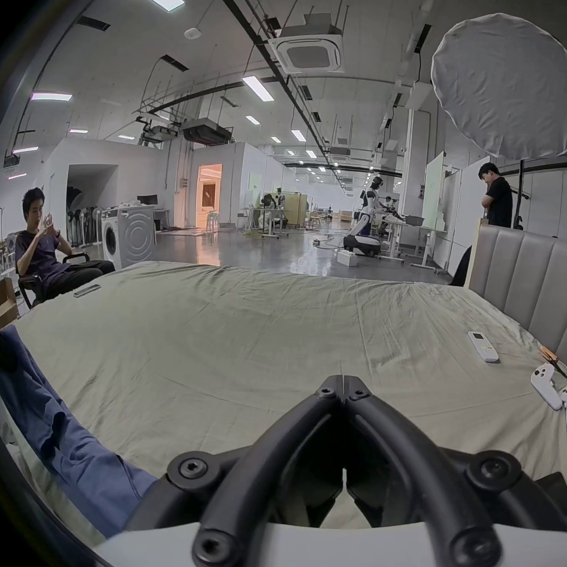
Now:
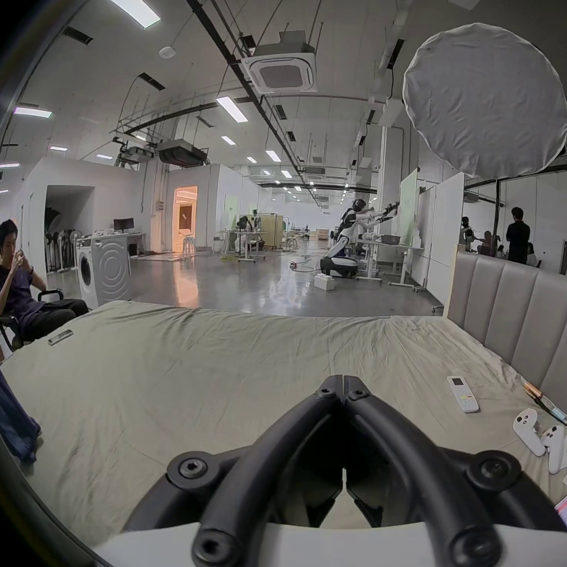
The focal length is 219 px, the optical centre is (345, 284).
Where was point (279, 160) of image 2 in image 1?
[304, 139]
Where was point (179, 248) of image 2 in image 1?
[202, 224]
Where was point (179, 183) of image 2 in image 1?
[203, 161]
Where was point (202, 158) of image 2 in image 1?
[227, 137]
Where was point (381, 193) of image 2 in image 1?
[406, 176]
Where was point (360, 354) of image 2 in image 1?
[386, 307]
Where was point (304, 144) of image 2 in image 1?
[330, 125]
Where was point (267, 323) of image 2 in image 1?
[297, 278]
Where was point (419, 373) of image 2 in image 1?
[442, 326]
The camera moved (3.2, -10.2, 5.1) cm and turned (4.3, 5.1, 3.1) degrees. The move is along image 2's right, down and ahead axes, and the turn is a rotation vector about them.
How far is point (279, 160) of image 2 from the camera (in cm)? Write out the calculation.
In image 1: (304, 139)
Lens distortion: too large to triangulate
Depth ≈ 667.5 cm
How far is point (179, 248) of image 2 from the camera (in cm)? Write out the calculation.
In image 1: (202, 224)
Lens distortion: too large to triangulate
Depth ≈ 590.3 cm
